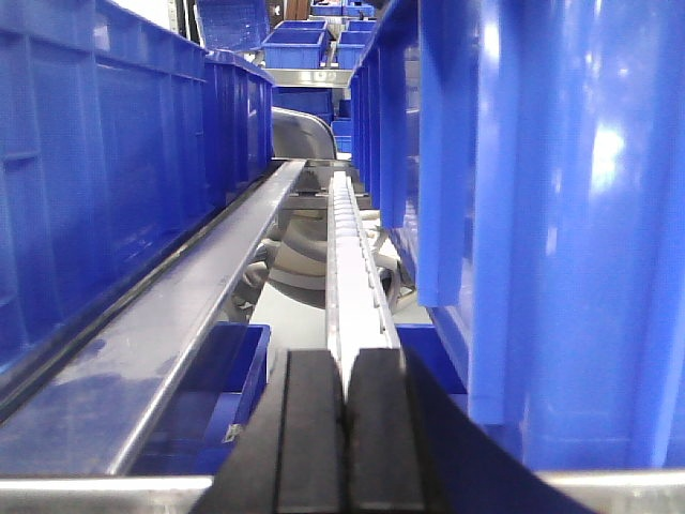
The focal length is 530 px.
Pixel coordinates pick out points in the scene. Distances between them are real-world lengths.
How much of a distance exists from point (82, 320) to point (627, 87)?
0.853 ft

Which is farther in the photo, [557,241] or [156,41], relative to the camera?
[156,41]

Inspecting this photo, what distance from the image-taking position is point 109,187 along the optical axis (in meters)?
0.312

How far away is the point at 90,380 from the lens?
8.47 inches

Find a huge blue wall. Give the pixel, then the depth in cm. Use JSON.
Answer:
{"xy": [578, 214], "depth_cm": 15.0}

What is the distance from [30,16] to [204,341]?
0.529 ft

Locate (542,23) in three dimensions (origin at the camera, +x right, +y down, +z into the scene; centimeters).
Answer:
(5.6, -6.1, 14.9)

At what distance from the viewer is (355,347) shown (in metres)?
0.296

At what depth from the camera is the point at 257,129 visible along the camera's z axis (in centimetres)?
80.4

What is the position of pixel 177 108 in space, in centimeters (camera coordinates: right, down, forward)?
(-13.5, -10.7, 43.3)

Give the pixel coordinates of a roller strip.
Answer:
(348, 269)

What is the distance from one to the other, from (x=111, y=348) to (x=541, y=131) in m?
0.203

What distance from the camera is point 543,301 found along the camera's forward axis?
0.160 metres

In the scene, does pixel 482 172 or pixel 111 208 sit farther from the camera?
pixel 111 208

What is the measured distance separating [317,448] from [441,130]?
0.620 ft

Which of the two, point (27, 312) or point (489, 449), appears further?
point (27, 312)

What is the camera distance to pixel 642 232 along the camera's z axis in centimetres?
15.0

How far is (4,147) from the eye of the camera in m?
0.210

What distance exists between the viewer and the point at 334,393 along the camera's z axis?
92 mm
